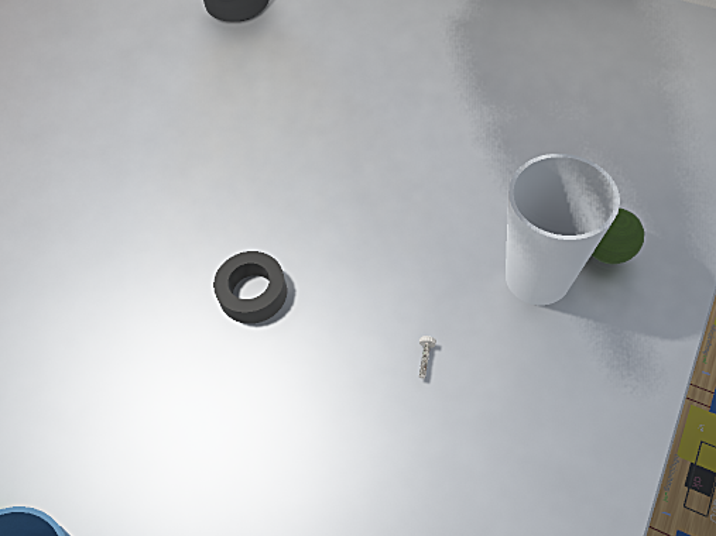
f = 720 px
<question>What distance is the point at (x=270, y=277) from the camera at (cm)? Return JSON.</question>
<answer>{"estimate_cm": 55}</answer>
<question>What distance is the ball at (x=620, y=239) from the camera at (cm)? Return JSON.</question>
<answer>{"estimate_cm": 53}</answer>
<question>What distance is the cup at (x=555, y=209) from the camera at (cm)? Return JSON.</question>
<answer>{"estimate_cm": 52}</answer>
<question>What distance is the point at (x=591, y=243) from the camera at (cm)? Return JSON.</question>
<answer>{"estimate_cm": 46}</answer>
